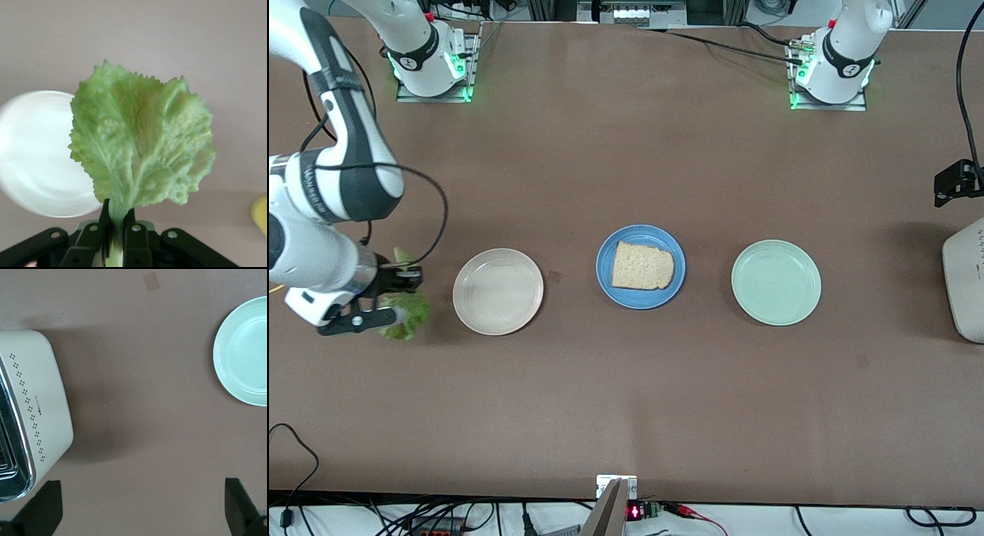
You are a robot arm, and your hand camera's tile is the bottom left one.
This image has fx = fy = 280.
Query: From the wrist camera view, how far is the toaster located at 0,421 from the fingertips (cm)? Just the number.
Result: 29.1
